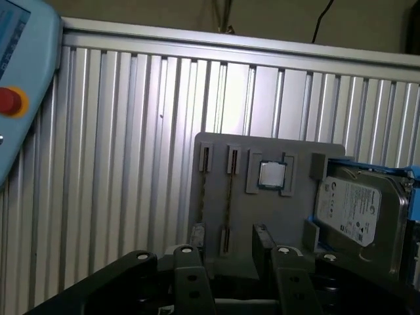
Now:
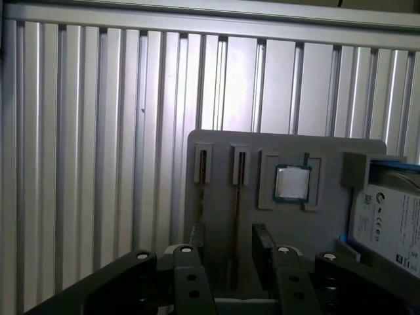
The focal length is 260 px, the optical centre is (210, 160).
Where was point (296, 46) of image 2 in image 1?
[280, 71]
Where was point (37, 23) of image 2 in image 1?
[85, 49]
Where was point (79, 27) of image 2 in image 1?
[116, 52]
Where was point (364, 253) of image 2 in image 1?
[322, 227]
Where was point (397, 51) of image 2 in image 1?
[355, 77]
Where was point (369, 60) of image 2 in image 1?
[333, 83]
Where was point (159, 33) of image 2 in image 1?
[175, 58]
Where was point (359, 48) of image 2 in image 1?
[327, 75]
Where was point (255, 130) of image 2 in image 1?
[246, 134]
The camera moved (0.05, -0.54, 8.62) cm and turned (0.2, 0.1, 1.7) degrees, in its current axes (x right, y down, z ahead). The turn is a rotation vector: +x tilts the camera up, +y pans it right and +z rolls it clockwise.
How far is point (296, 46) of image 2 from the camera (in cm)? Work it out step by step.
In image 1: (280, 71)
Lens distortion: small
Corrected for the turn = (280, 71) rotated by (-0.2, -0.1, -1.7) degrees = (277, 70)
Disparity in y = 70 − 46 = 24 px
Pixels from centre = 70 − 160 = -90 px
Depth = (focal length × move down − pixels from centre × move ahead) ÷ disparity = (260 × (-0.54) − (-90) × 8.62) ÷ 24 = (-140.4 − (-775.8)) ÷ 24 = 635.4 ÷ 24 = 26.5 cm
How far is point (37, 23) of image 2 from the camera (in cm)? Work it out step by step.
In image 1: (85, 49)
Lens distortion: small
Corrected for the turn = (85, 49) rotated by (-0.2, -0.1, -1.7) degrees = (81, 54)
Disparity in x = 81 − 37 = 44 px
Pixels from centre = 81 − 210 = -129 px
Depth = (focal length × move right − pixels from centre × move ahead) ÷ disparity = (260 × 0.05 − (-129) × 8.62) ÷ 44 = (13 − (-1111.98)) ÷ 44 = 1124.98 ÷ 44 = 25.6 cm
